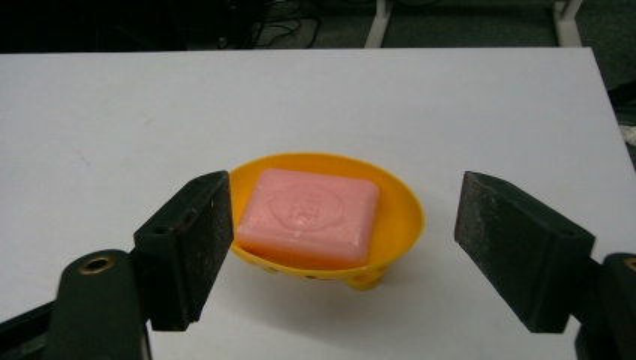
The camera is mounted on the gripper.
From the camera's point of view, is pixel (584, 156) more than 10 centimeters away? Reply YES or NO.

YES

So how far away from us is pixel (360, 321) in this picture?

19.8 centimeters

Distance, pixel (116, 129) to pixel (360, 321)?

31.9 centimeters

